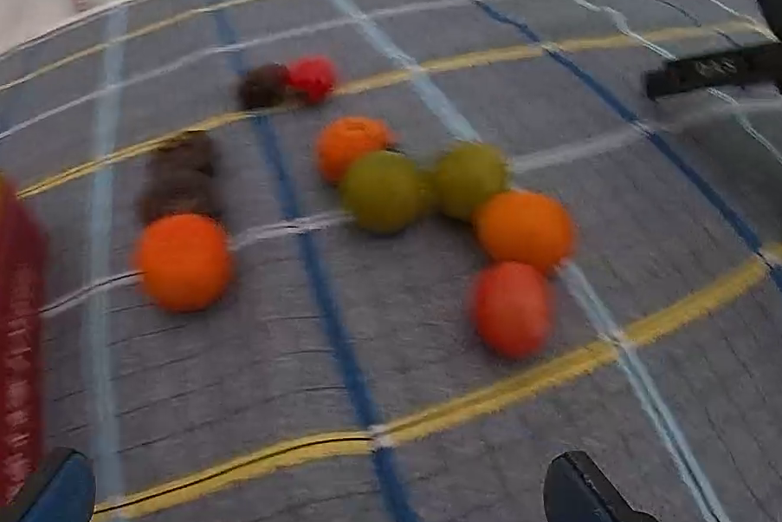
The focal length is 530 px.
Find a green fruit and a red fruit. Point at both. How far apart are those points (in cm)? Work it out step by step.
Green fruit: pixel (471, 172), depth: about 21.5 cm
Red fruit: pixel (510, 302), depth: about 17.9 cm
Gap across the image: about 5.4 cm
Depth gap = 21.5 - 17.9 = 3.6 cm
Total distance = sqrt(gap across the image^2 + depth gap^2) = sqrt(5.4^2 + 3.6^2) = 6.5 cm
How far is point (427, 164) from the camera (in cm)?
26.3
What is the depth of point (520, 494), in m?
0.159
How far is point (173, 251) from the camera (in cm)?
20.7
